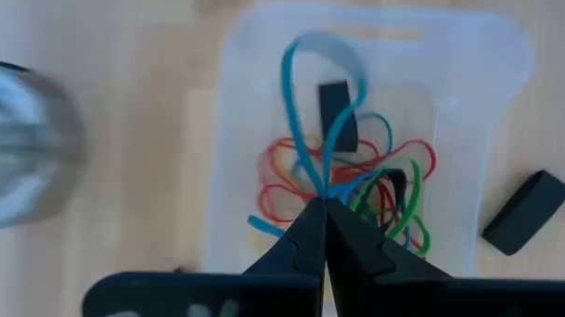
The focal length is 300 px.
Q: Tell me which of the point at x=24, y=278 and the point at x=288, y=178 is more distant from the lens.
A: The point at x=24, y=278.
Q: Could you estimate how far the point at x=29, y=172 is from the camera? (in centimetres)
A: ~21.6 cm.
Q: Could you figure out which of the point at x=409, y=263 and the point at x=512, y=70 is farther away?
A: The point at x=512, y=70.
Q: I need to know which is nearer the camera, the point at x=512, y=247 or the point at x=50, y=172.
A: The point at x=512, y=247.
